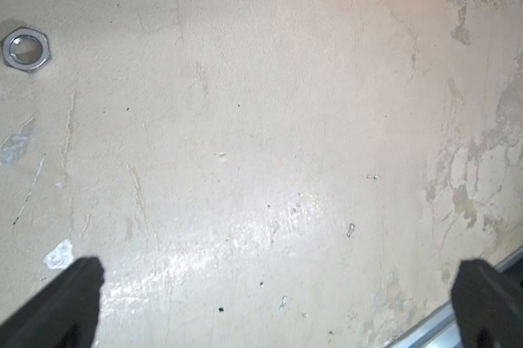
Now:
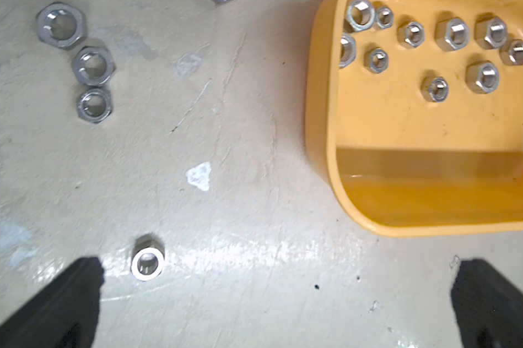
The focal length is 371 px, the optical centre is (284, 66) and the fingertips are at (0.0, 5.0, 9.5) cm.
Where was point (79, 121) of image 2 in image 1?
out of view
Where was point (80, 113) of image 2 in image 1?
out of view
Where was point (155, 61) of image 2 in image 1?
out of view
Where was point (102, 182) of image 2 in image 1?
out of view
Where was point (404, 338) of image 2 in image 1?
[320, 317]
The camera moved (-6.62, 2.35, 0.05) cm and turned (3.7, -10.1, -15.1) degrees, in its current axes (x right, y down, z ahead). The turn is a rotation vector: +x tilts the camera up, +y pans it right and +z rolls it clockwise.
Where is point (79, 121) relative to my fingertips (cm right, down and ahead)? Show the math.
Same point in image 1: out of view, so can't triangulate
Estimated depth: about 22.1 cm
Right of the camera: about -12.2 cm
Down from the camera: about 3.1 cm
Offset = (right, down, depth) - fingertips = (-12.2, 3.1, 22.1) - (0.0, 5.0, 9.5) = (-12.2, -1.9, 12.6) cm
Would closing now pinch that exact spot? no
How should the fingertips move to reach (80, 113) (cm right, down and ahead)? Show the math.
Same point in image 1: out of view, so can't triangulate
Estimated depth: about 21.5 cm
Right of the camera = (x - centre x) * depth / focal length = (80 - 284) * 21.5 / 371 = -11.8 cm
Down from the camera = (y - centre y) * depth / focal length = (113 - 66) * 21.5 / 371 = 2.7 cm
Offset = (right, down, depth) - fingertips = (-11.8, 2.7, 21.5) - (0.0, 5.0, 9.5) = (-11.8, -2.3, 12.0) cm
Would closing now pinch that exact spot? no
